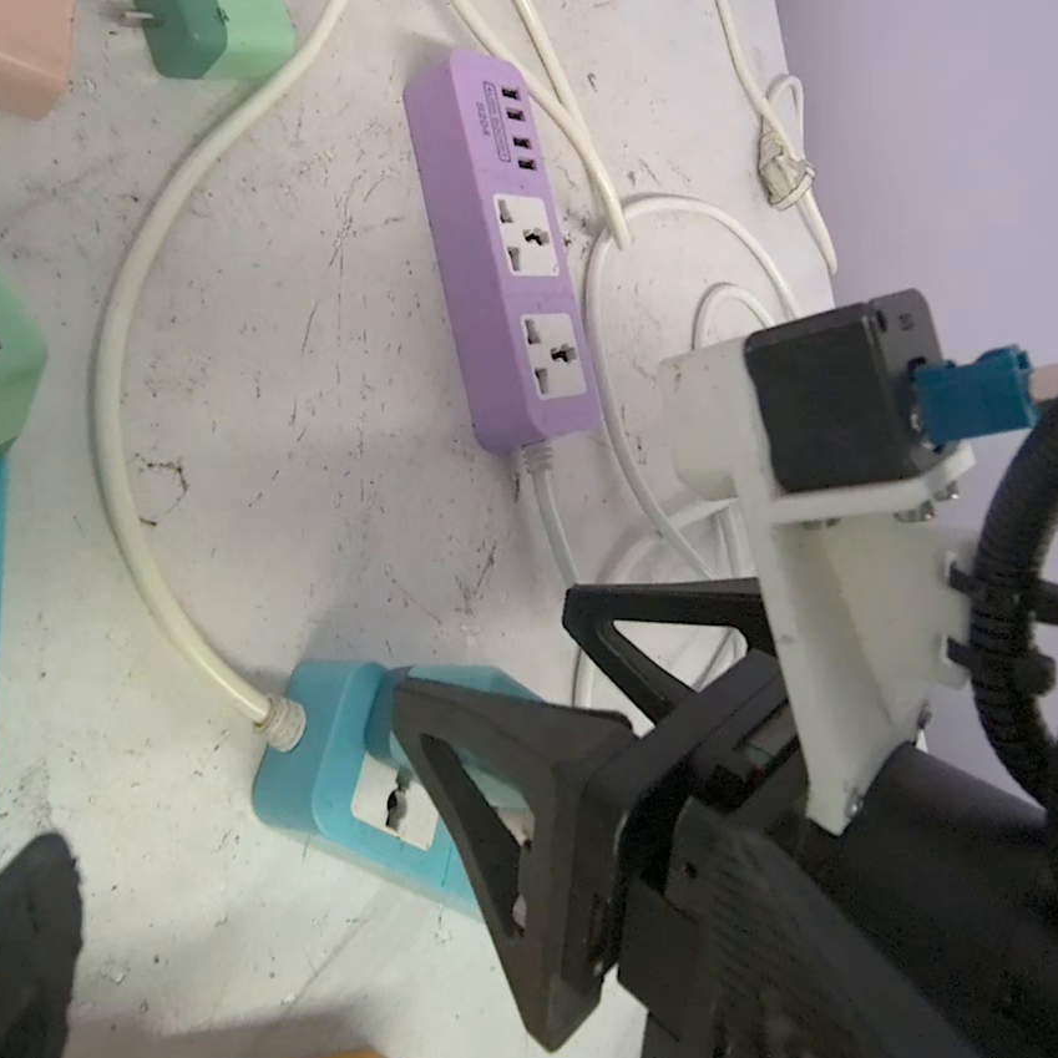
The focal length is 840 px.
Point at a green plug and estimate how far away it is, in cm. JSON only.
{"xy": [218, 26], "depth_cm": 28.2}
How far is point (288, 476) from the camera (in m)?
0.294
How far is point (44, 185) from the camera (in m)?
0.259
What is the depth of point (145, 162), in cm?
28.4
